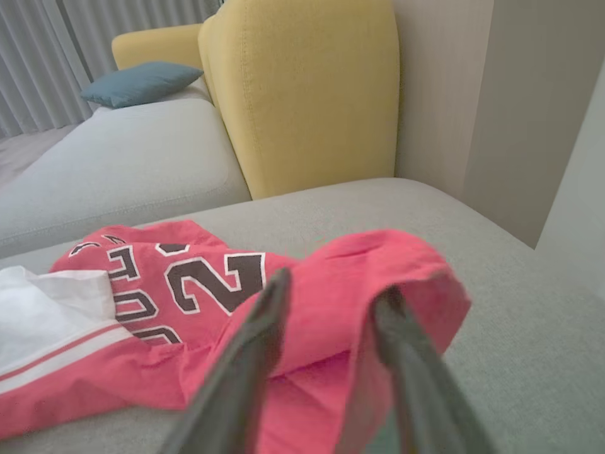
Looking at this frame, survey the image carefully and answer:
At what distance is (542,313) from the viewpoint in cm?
24.4

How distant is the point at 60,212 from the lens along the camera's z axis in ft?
1.970

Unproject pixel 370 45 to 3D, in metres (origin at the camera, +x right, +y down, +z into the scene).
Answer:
(0.114, -0.300, 0.528)

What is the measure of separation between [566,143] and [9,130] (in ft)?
13.999

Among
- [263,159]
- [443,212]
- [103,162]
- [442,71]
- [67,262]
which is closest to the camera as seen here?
[67,262]

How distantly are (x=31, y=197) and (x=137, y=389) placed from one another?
63.7cm

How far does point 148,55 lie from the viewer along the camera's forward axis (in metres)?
2.468

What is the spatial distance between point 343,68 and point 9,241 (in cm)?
65.7

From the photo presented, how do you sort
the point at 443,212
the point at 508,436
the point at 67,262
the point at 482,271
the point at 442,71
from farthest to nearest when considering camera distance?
the point at 442,71 > the point at 443,212 > the point at 482,271 > the point at 67,262 > the point at 508,436

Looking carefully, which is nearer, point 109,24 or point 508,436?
point 508,436

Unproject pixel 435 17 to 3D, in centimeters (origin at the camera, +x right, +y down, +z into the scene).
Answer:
(20.7, -32.6, 48.6)

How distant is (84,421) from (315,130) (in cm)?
50.2

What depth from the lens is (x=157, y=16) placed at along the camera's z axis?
3.072m

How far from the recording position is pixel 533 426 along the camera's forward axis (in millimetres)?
174

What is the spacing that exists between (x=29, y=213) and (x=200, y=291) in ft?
1.907

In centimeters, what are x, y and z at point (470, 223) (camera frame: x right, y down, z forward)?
(21.2, -0.5, 37.8)

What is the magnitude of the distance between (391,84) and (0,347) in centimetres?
61.3

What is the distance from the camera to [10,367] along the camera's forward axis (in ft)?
0.680

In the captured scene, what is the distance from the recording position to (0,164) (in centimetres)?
231.6

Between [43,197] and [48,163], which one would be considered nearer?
[43,197]

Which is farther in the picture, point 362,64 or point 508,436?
point 362,64

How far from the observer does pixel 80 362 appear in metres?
0.210

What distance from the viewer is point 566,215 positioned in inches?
22.68
